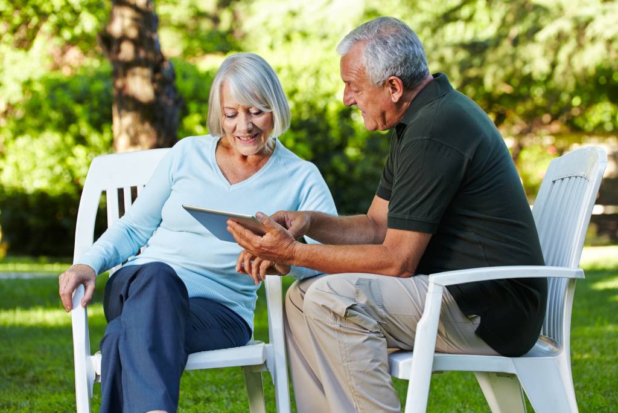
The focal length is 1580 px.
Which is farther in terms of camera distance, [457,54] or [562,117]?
[562,117]

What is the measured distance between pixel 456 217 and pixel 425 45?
25.6 metres

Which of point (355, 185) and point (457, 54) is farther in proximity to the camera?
point (457, 54)

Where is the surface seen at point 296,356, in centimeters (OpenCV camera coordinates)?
(-5, 54, 566)

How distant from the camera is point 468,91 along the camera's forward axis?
106 feet

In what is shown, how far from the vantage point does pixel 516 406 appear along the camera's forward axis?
18.9 feet

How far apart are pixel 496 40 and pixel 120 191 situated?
57.4 feet

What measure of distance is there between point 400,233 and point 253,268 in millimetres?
674

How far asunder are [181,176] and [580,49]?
22.3 meters

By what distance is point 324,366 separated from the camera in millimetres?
5125

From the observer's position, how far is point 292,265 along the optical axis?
572 cm

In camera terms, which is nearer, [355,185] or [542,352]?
[542,352]

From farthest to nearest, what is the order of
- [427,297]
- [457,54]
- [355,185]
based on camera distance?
[457,54] → [355,185] → [427,297]

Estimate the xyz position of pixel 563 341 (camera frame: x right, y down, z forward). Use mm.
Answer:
(825, 435, 5105)

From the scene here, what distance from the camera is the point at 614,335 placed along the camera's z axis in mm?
10805

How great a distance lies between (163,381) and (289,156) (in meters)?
1.66

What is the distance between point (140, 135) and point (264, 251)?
8.56m

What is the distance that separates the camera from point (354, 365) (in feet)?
16.1

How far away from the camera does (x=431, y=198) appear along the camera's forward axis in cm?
491

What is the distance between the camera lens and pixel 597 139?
1565 inches

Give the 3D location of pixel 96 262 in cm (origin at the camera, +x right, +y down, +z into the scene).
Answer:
(-76, 20, 566)

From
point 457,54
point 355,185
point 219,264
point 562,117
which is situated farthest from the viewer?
point 562,117

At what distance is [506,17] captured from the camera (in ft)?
95.4
